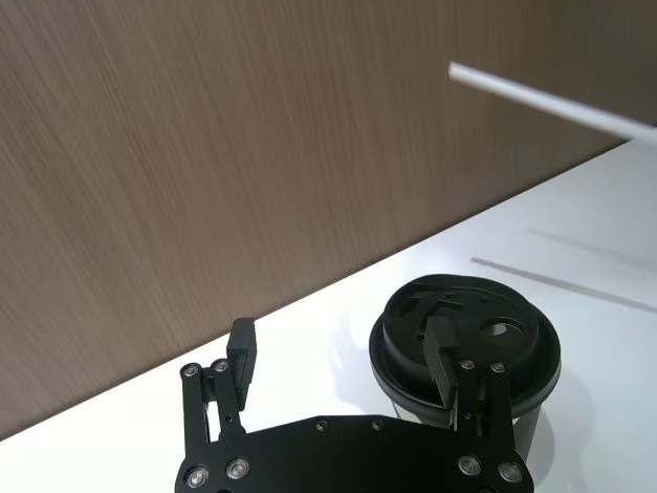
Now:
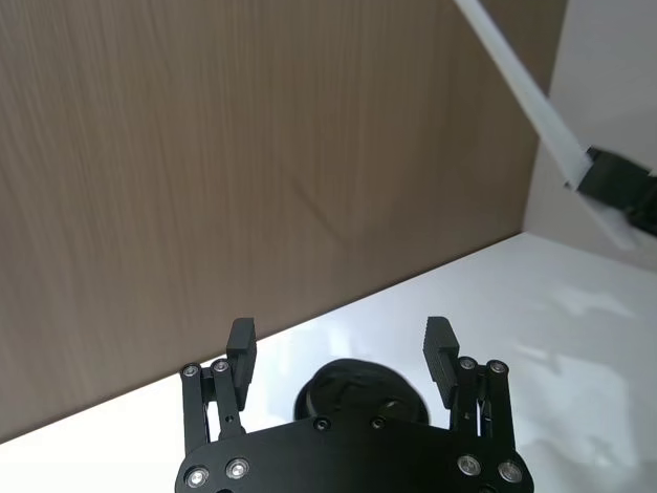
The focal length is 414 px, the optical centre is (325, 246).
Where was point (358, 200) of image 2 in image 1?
[448, 97]
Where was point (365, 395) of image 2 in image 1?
[462, 318]
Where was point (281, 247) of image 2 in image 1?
[358, 165]
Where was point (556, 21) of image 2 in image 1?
out of view
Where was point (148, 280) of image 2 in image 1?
[214, 218]
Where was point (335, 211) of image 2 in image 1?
[420, 114]
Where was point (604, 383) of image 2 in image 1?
out of view
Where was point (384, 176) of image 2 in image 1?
[478, 61]
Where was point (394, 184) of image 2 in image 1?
[493, 69]
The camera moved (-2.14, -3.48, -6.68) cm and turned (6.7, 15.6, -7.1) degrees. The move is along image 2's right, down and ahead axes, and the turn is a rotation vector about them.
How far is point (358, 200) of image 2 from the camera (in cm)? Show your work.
In image 1: (448, 97)
Lens distortion: small
With the camera's turn undone = (448, 97) rotated by (-6.7, -15.6, 7.1) degrees = (343, 163)
Disparity in y = 163 - 200 = -37 px
Pixels from centre = 163 - 246 = -83 px
Depth = (focal length * move down - pixels from centre * move ahead) / disparity = (414 * (-3.48) - (-83) * (-6.68)) / (-37) = (-1440.72 - 554.44) / (-37) = -1995.16 / (-37) = 53.9 cm
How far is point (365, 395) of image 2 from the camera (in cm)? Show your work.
In image 1: (462, 318)
Lens distortion: small
With the camera's turn undone = (462, 318) rotated by (-6.7, -15.6, 7.1) degrees = (334, 374)
Disparity in x = 334 - 365 = -31 px
Pixels from centre = 334 - 325 = 9 px
Depth = (focal length * move right - pixels from centre * move ahead) / disparity = (414 * (-2.14) - 9 * (-6.68)) / (-31) = (-885.96 - (-60.12)) / (-31) = -825.84 / (-31) = 26.6 cm
